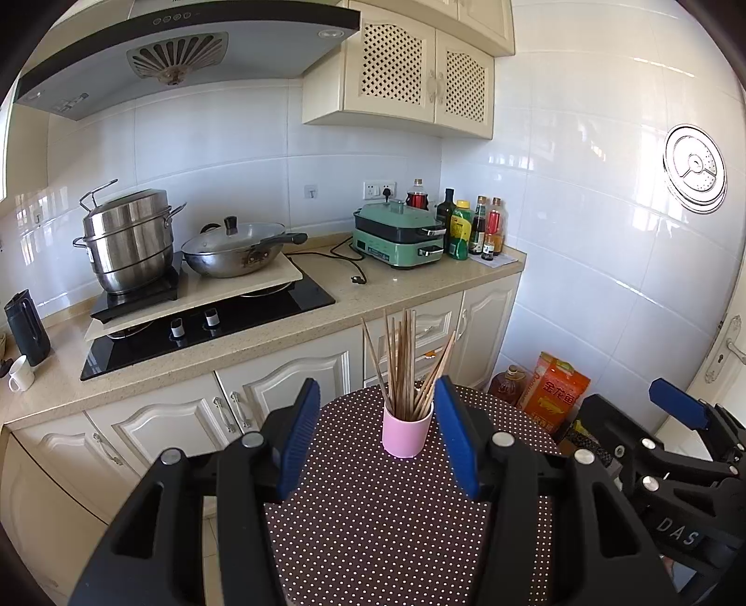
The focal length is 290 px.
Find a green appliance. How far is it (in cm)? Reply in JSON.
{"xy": [400, 234], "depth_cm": 90.7}
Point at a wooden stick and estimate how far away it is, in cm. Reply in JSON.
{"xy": [387, 402], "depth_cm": 45.1}
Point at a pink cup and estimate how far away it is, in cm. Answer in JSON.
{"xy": [402, 438], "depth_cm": 43.5}
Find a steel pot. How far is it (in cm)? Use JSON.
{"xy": [239, 249], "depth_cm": 63.4}
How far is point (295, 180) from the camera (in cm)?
101.6
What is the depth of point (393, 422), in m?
0.421
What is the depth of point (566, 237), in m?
0.920
